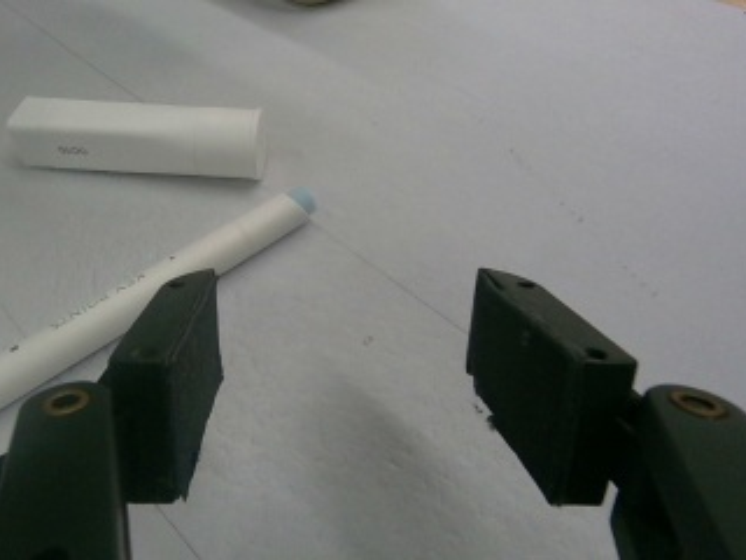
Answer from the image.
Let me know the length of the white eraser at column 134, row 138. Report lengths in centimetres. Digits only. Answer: 8.9
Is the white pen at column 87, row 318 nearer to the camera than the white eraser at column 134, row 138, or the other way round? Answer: white pen
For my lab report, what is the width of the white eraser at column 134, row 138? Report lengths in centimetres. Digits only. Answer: 2.4
